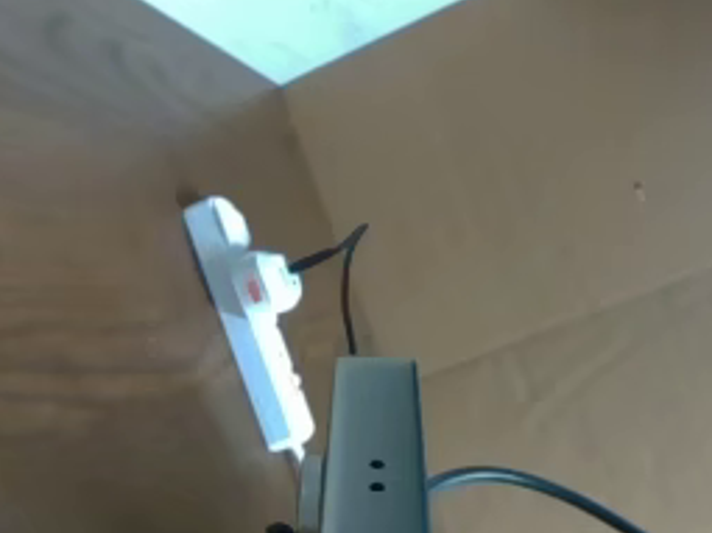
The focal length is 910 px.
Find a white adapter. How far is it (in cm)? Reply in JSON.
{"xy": [255, 288], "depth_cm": 71.0}
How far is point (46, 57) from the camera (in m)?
0.621
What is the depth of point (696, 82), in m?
1.035
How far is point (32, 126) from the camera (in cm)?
56.6
